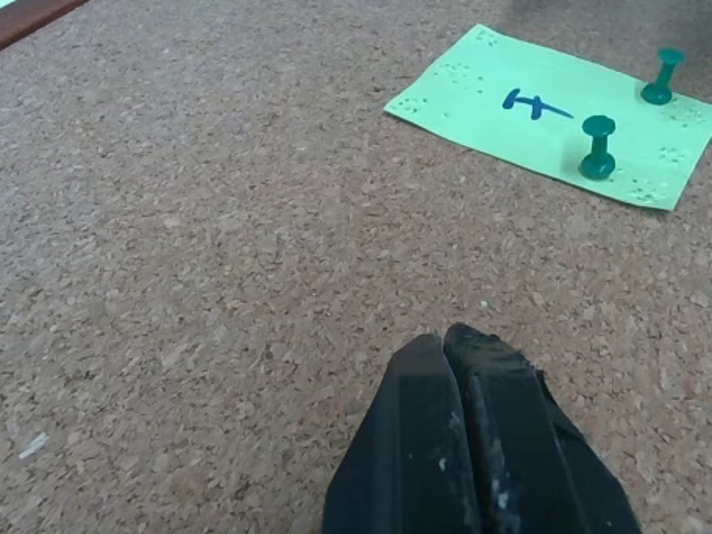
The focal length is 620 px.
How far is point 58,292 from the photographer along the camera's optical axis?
0.12 meters

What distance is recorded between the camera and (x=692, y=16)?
0.19 meters

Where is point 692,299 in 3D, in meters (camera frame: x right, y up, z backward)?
(0.065, -0.006, -0.113)

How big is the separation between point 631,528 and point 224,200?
107 mm

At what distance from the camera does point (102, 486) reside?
0.10m

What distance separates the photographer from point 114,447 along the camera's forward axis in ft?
0.33

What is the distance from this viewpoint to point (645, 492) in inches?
3.47

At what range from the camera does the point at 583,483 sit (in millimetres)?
60

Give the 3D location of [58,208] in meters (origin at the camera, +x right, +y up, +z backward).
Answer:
(-0.066, 0.013, -0.140)

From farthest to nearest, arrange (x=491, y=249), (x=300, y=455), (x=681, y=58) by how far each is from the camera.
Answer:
(x=681, y=58) > (x=491, y=249) > (x=300, y=455)

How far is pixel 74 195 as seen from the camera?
0.14 meters

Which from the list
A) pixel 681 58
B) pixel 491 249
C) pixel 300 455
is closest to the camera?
pixel 300 455

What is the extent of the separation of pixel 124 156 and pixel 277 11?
0.08 metres

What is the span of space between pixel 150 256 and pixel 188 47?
3.53 inches

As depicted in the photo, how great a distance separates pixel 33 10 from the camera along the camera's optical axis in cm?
21.1

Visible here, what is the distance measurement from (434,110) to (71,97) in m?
0.10

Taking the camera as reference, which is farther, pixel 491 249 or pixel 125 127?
pixel 125 127

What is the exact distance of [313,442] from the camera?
0.319 ft

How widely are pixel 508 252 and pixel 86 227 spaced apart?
9.0cm

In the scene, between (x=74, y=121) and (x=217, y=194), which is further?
(x=74, y=121)

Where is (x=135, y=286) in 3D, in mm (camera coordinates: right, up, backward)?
(-43, -4, -123)

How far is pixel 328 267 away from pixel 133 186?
0.05 metres

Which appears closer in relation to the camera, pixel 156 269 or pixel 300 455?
pixel 300 455
